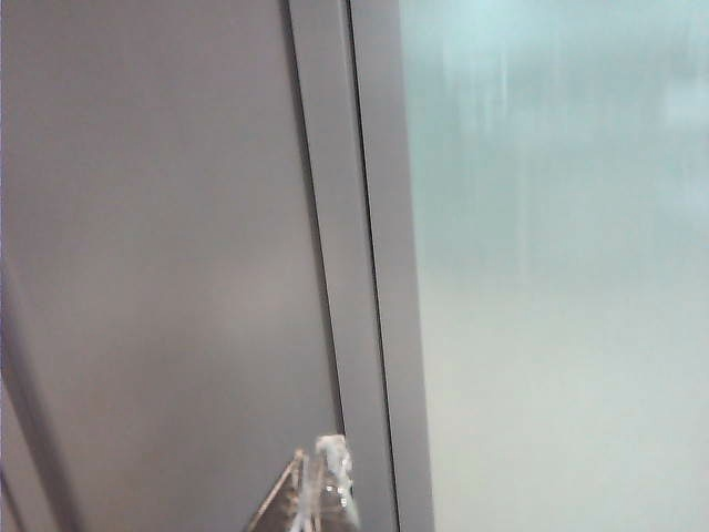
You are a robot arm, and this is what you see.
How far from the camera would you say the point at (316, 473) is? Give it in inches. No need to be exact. 3
